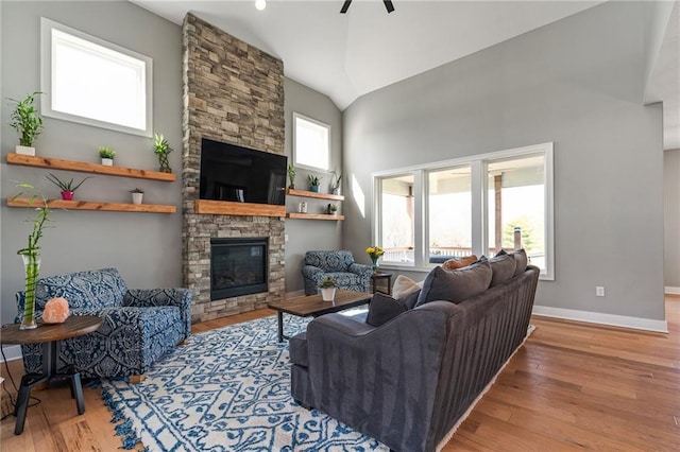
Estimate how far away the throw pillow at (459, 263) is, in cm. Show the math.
Endpoints: (442, 266), (477, 259)
Real size ≈ 30.3 cm
Size in the image = √((477 - 442)² + (266 - 259)²) = 36 px
Focal length ≈ 320 px
Depth = focal length · real size / size in the image = 320 · 30.3 / 36 = 269.3 cm
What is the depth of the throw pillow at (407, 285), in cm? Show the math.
Endpoints: (392, 287), (421, 287)
Real size ≈ 20.8 cm
Size in the image = 421 - 392 = 29 px
Depth = focal length · real size / size in the image = 320 · 20.8 / 29 = 229.5 cm
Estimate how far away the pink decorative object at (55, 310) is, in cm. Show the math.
Endpoints: (42, 311), (69, 311)
Real size ≈ 17.9 cm
Size in the image = 69 - 42 = 27 px
Depth = focal length · real size / size in the image = 320 · 17.9 / 27 = 212.1 cm
